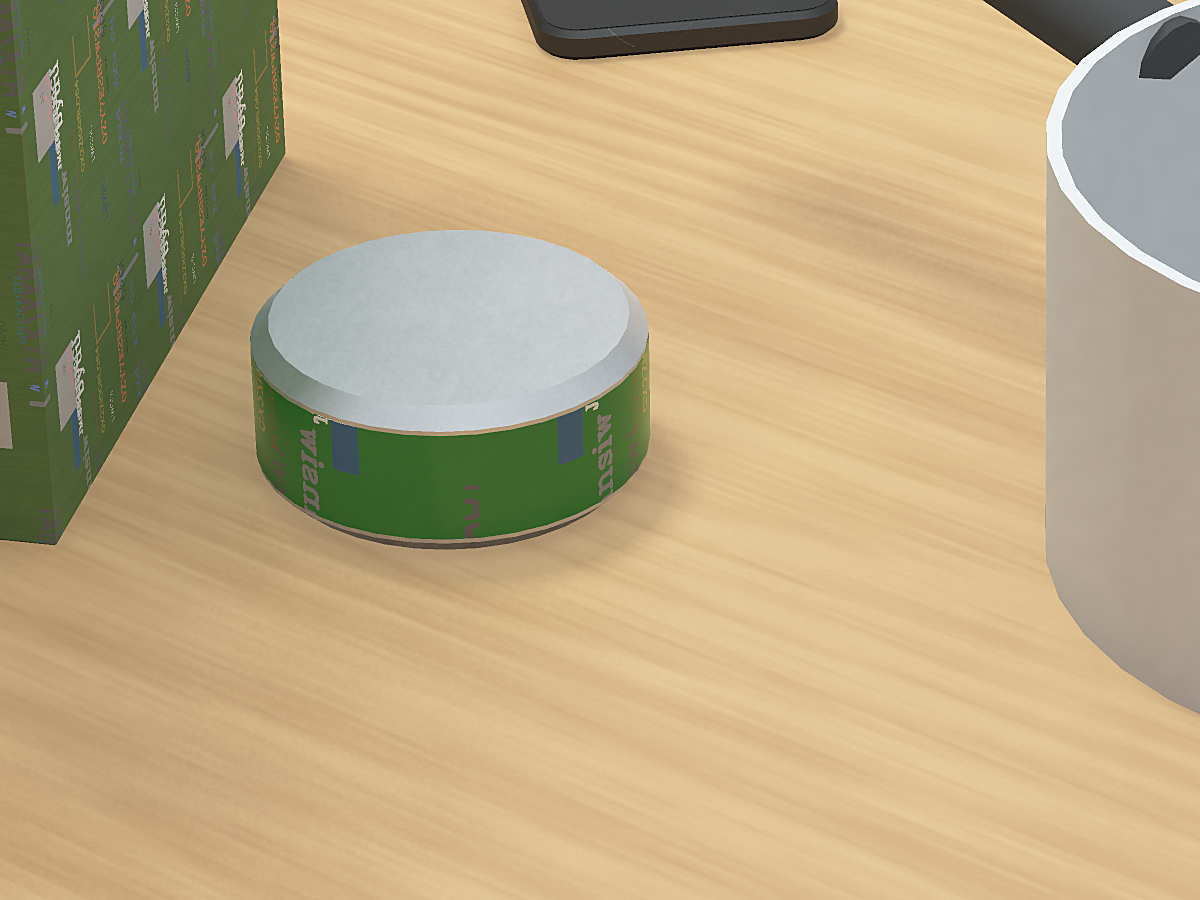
Let's figure out how wide the can @ (451, 389) is. I need it in cm.

8.4

The can @ (451, 389) — depth? I need it in cm.

102.2

